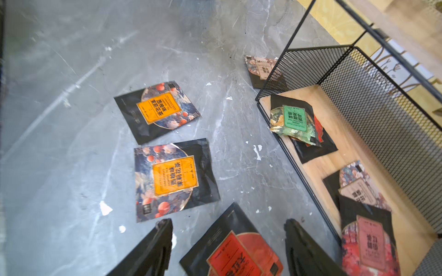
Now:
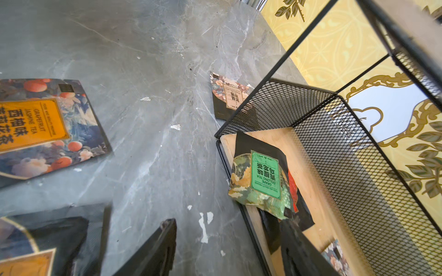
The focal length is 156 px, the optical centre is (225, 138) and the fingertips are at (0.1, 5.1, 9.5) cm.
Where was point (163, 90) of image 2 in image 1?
[217, 76]
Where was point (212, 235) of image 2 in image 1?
[263, 156]
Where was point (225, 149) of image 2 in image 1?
[263, 106]
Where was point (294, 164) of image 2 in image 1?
[321, 112]
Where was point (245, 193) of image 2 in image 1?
[281, 129]
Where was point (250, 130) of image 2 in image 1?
[281, 92]
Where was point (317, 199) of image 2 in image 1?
[342, 136]
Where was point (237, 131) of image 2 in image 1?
[271, 94]
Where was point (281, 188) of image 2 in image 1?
[307, 125]
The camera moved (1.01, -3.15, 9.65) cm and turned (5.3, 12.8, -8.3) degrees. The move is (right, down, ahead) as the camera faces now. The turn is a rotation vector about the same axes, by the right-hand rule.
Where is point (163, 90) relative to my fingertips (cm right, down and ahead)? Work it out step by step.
Same point in image 1: (217, 76)
Lens distortion: small
With the camera's turn undone = (217, 76) rotated by (-5.3, -12.8, 8.3) degrees = (190, 88)
Shift in x = 190 - 163 = 27 px
Pixels from centre = 190 - 225 = -35 px
Depth = (focal length * move right - pixels from centre * move ahead) / shift = (156 * 1.01 - (-35) * 9.65) / 27 = (157.56 - (-337.75)) / 27 = 495.31 / 27 = 18.3 cm
Right of the camera: about -7.3 cm
Down from the camera: about -5.4 cm
From the fingertips = (right, down, depth) - fingertips = (-7.3, -5.4, 18.3) - (0.1, 5.1, 9.5) = (-7.4, -10.5, 8.8) cm
Is that point where the fingertips would close? no
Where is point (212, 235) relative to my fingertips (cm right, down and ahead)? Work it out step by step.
Same point in image 1: (263, 156)
Lens distortion: small
With the camera's turn undone = (263, 156) rotated by (-5.3, -12.8, 8.3) degrees = (224, 173)
Shift in y = 173 - 235 = -62 px
Pixels from centre = 173 - 138 = 35 px
Depth = (focal length * move down - pixels from centre * move ahead) / shift = (156 * (-3.15) - 35 * 9.65) / (-62) = (-491.4 - 337.75) / (-62) = -829.15 / (-62) = 13.4 cm
Right of the camera: about -1.2 cm
Down from the camera: about 7.8 cm
From the fingertips = (right, down, depth) - fingertips = (-1.2, 7.8, 13.4) - (0.1, 5.1, 9.5) = (-1.3, 2.7, 3.9) cm
Is that point where the fingertips would close? no
